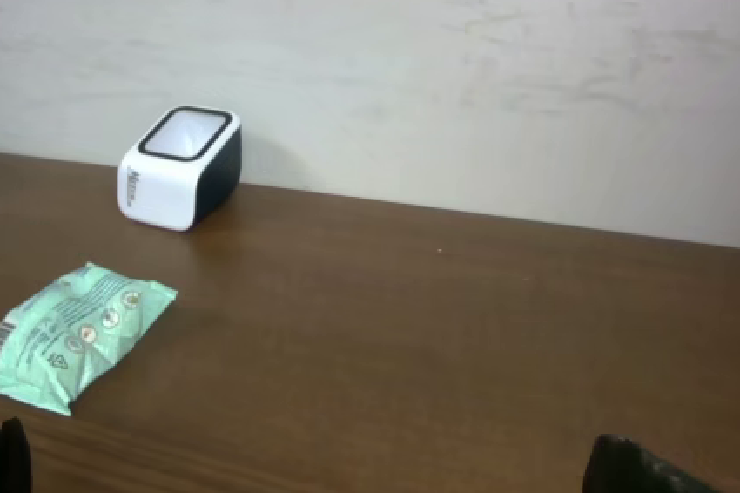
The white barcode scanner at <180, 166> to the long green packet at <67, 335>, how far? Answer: 23.3 centimeters
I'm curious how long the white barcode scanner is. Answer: 14.5 centimeters
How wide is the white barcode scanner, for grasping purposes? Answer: 10.3 centimeters
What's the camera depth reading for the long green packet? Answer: 33.6 centimeters
